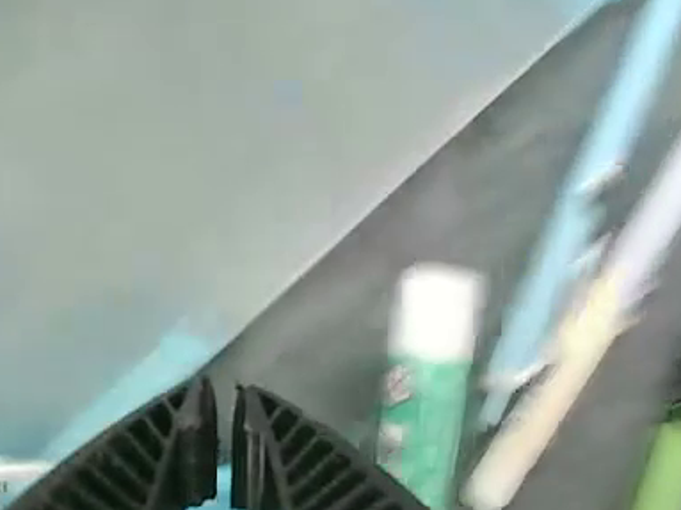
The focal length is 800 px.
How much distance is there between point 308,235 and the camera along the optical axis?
0.204 metres

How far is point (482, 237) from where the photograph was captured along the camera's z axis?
0.709 ft

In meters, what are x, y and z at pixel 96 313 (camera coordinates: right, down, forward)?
(-0.059, 0.014, 0.189)

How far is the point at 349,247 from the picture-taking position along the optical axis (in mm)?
206

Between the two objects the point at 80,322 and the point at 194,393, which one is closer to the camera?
the point at 194,393

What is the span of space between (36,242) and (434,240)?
0.329 ft

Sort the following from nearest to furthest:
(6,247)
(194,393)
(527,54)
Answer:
(194,393), (6,247), (527,54)

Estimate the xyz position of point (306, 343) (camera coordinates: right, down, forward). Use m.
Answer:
(-0.009, 0.023, 0.202)

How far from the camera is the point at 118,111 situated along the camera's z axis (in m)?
0.193

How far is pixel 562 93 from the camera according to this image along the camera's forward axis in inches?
8.84

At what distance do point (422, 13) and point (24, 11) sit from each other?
0.100 metres

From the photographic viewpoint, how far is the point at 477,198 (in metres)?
0.216

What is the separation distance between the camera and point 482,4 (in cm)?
22.0

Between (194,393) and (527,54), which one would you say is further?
(527,54)

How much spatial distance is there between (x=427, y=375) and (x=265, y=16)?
0.099 m

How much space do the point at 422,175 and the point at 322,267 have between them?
0.036 meters

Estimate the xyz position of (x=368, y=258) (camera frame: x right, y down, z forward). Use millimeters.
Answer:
(7, 1, 208)

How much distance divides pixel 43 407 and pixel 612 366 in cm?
15.0

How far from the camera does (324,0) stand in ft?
0.684

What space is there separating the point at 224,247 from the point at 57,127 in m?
0.049

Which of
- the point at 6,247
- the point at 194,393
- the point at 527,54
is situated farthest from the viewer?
the point at 527,54

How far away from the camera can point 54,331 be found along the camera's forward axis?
186 mm
